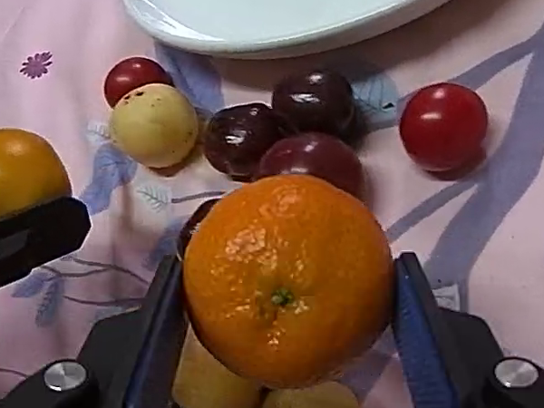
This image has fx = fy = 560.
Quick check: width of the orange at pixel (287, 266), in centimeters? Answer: 4.4 centimeters
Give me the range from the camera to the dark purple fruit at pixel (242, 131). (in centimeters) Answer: 22.1 centimeters
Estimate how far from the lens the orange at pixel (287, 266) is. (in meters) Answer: 0.105 meters
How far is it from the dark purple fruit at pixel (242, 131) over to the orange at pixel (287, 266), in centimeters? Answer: 12.0 centimeters
